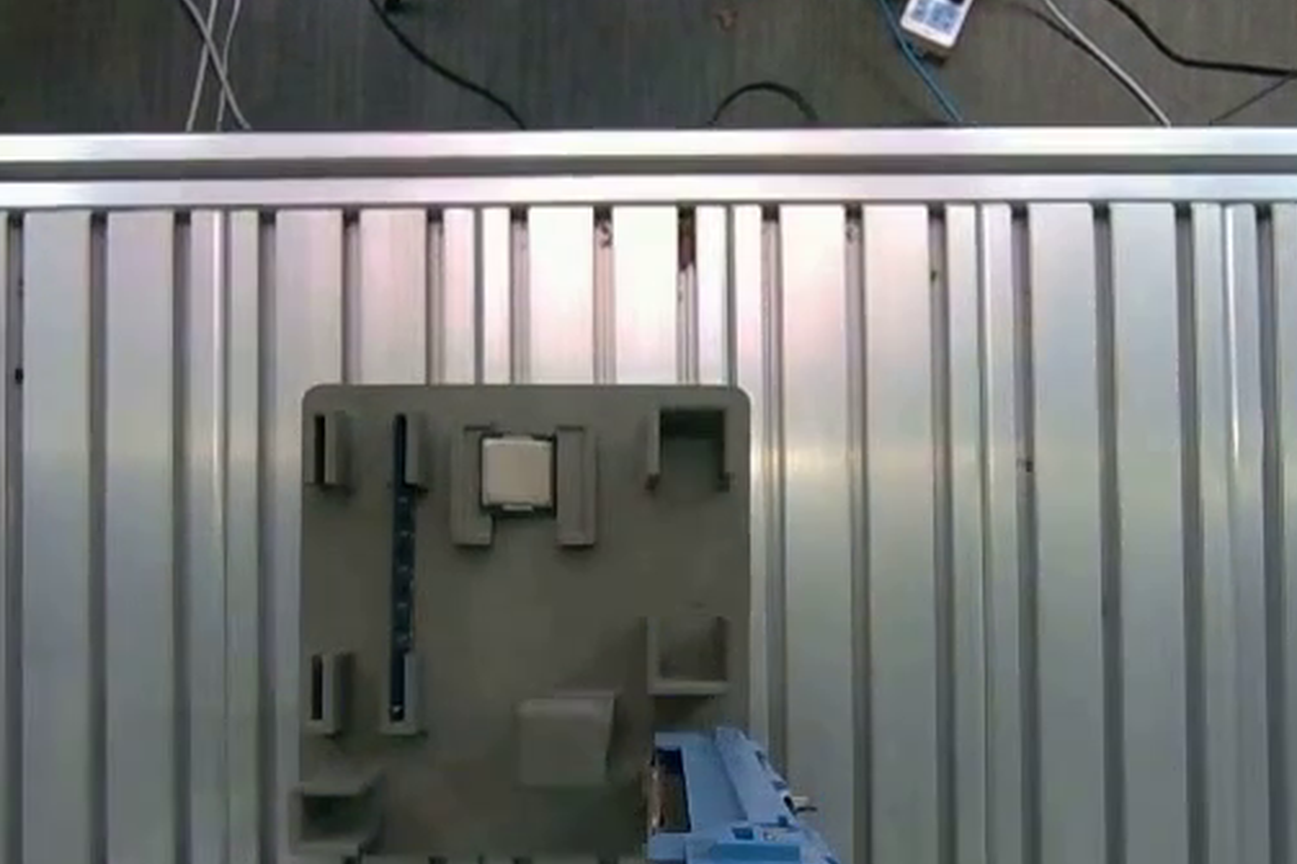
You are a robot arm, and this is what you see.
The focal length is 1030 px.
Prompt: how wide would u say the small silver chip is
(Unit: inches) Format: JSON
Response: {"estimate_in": 1.2}

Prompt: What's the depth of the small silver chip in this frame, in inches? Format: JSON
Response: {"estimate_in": 18.3}

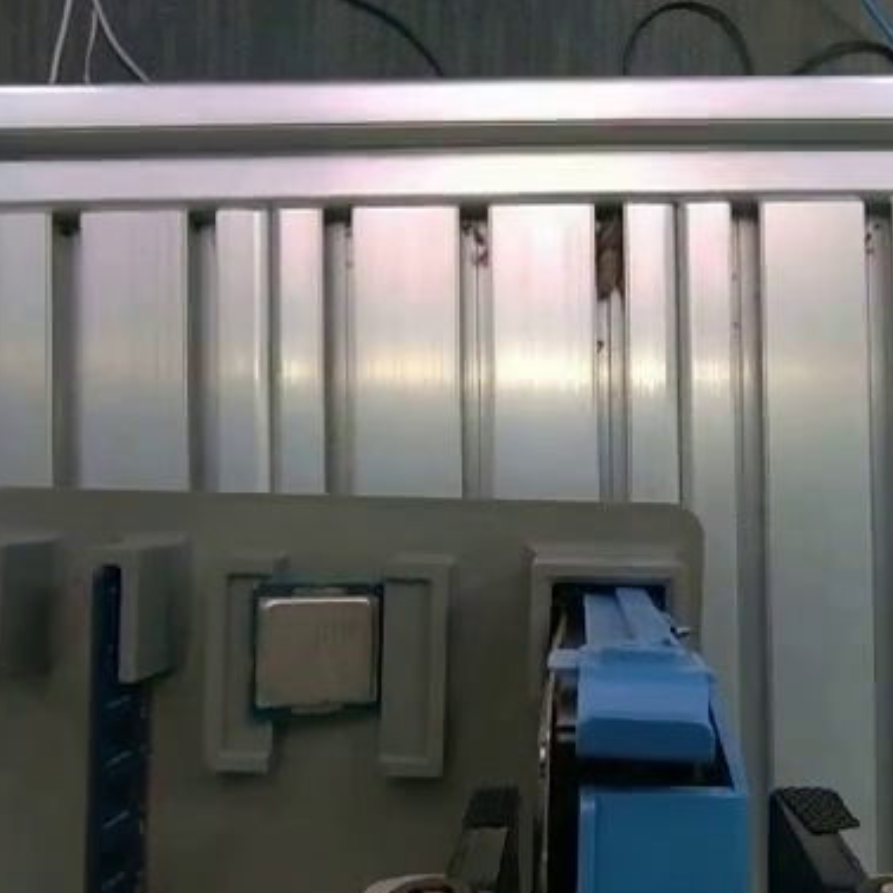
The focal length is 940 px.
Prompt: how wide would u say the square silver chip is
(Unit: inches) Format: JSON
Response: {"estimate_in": 1.3}

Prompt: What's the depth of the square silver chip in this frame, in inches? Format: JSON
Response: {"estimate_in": 10.0}

